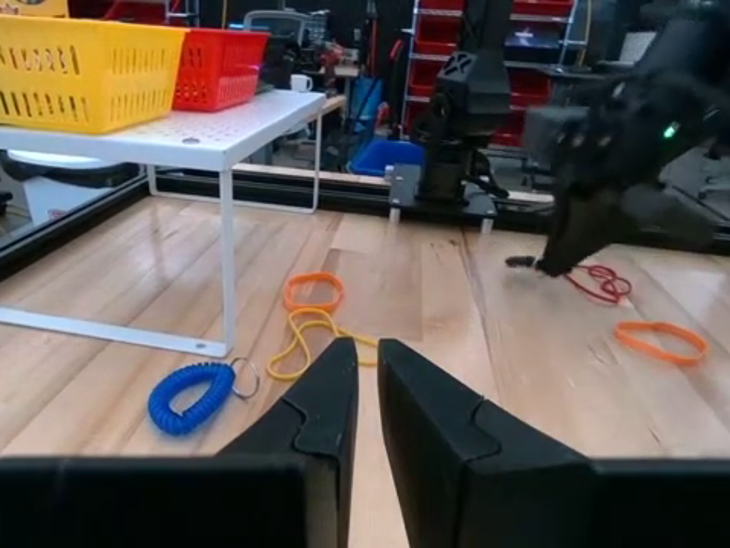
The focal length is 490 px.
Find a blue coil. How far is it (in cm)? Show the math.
Location: (175, 423)
Opposite edges: (154, 423), (228, 367)
Size in the image = √((228 − 154)² + (423 − 367)²) = 93 px
Real size ≈ 5.3 cm
Distance from the camera = focal length × real size / size in the image = 490 × 5.3 / 93 = 27.9 cm
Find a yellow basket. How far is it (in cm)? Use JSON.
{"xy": [40, 73], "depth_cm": 25.2}
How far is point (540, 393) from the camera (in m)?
0.310
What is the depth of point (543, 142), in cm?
36.0
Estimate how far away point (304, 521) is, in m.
0.037
